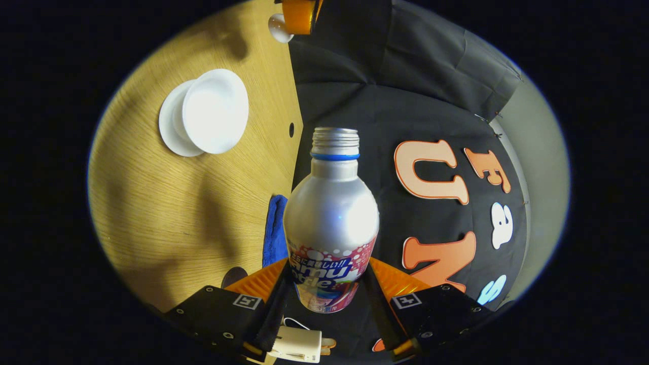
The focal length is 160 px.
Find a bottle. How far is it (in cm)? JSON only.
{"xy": [332, 211], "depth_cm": 8.4}
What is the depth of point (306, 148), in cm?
63.8
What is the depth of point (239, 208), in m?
0.29
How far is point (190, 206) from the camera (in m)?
0.17
